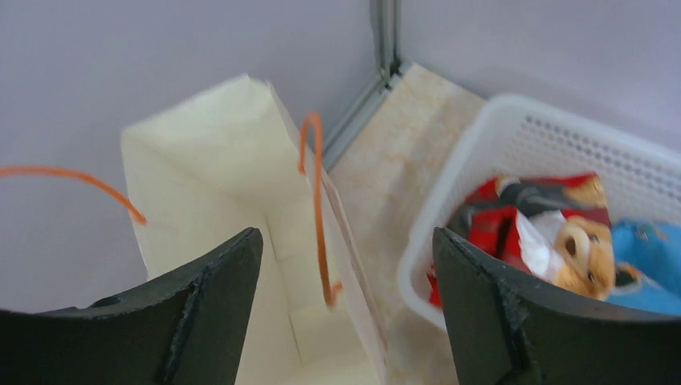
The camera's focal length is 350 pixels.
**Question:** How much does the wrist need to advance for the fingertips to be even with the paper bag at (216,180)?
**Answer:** About 0.147 meters along the axis.

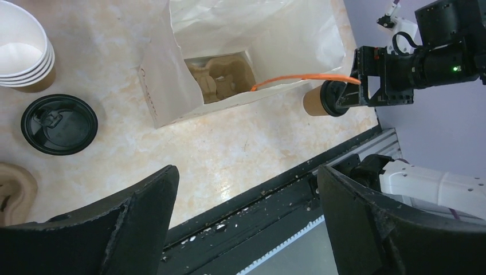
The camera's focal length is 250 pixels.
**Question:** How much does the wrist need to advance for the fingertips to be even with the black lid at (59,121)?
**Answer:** About 0.179 meters along the axis.

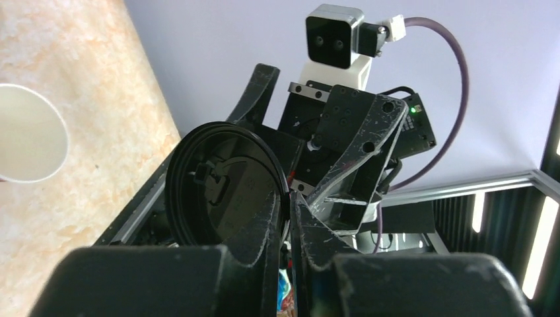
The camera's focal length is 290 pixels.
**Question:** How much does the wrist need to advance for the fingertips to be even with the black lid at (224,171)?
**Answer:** About 0.026 meters along the axis.

